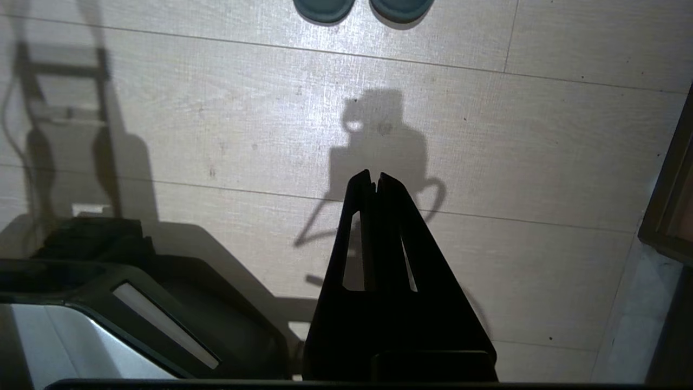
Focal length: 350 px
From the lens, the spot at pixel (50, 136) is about 481 millimeters away.
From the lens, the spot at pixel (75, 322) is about 269 millimeters away.
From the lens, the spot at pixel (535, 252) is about 516 millimeters away.
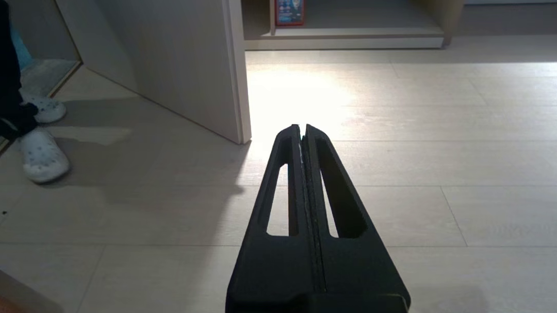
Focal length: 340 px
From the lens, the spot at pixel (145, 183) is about 996 millimeters away.
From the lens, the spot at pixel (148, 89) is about 1234 millimeters away.
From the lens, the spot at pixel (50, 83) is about 1355 millimeters away.
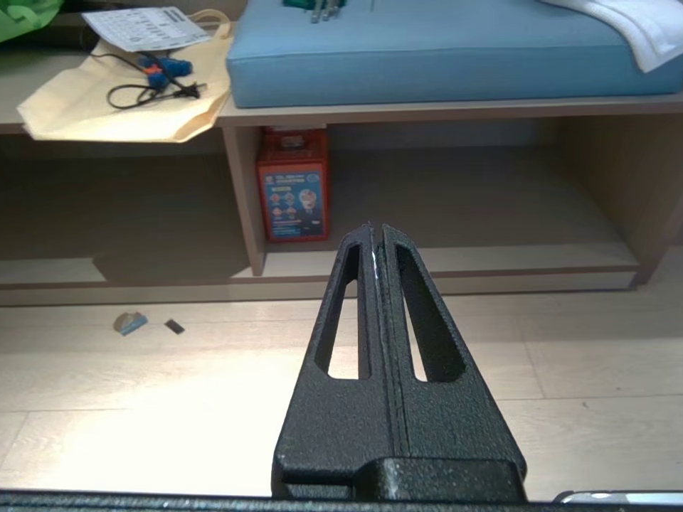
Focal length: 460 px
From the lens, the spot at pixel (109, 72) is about 815 millimeters away.
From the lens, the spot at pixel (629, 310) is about 959 millimeters away.
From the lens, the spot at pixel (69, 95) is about 735 millimeters away.
